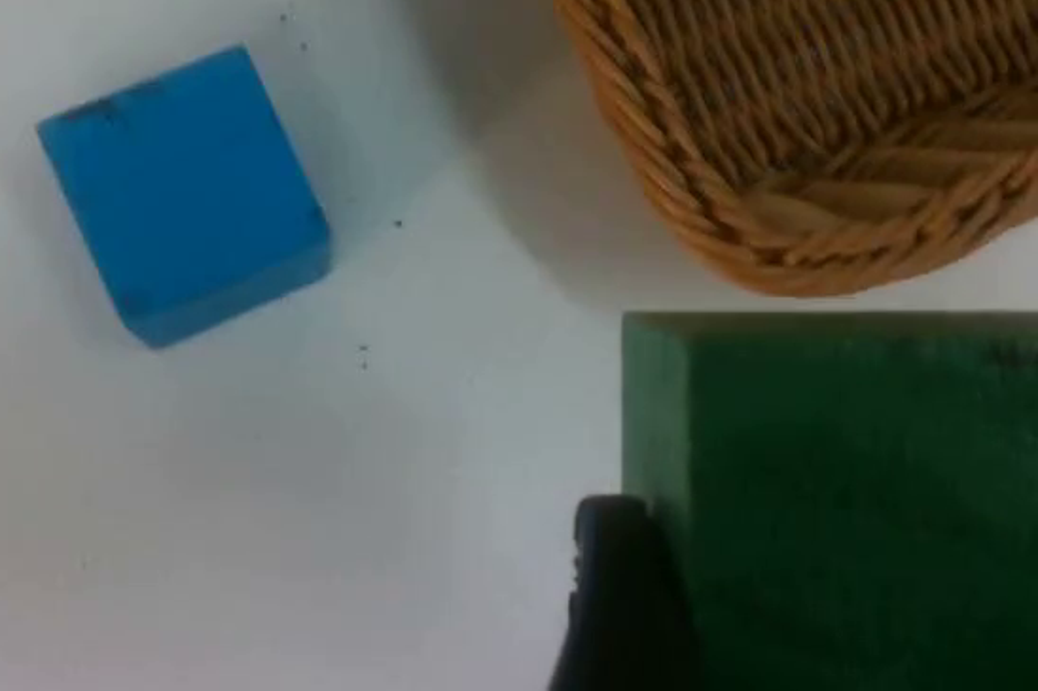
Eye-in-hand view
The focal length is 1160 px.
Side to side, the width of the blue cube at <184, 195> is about 2 inches.
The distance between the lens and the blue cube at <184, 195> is 10 inches.
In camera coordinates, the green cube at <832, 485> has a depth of 4 inches.
